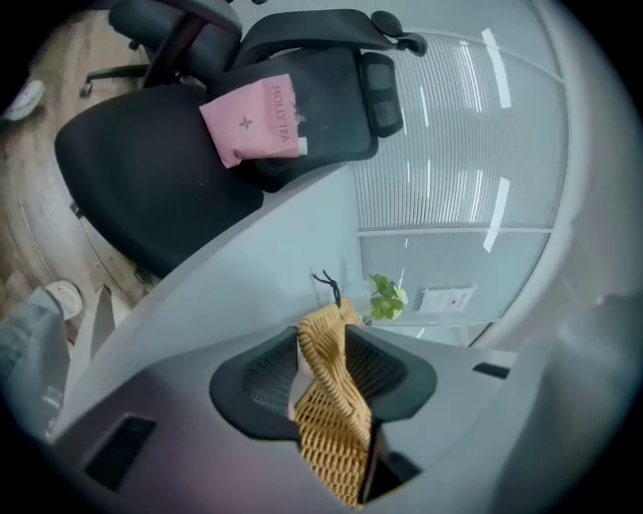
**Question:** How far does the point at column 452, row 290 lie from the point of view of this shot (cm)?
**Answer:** 99.2 cm

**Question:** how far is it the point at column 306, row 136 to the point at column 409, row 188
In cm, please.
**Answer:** 57.8 cm

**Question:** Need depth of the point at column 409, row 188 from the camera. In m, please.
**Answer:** 0.701 m

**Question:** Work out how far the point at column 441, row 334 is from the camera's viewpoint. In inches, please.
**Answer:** 56.3 in

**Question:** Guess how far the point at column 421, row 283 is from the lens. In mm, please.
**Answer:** 1038 mm

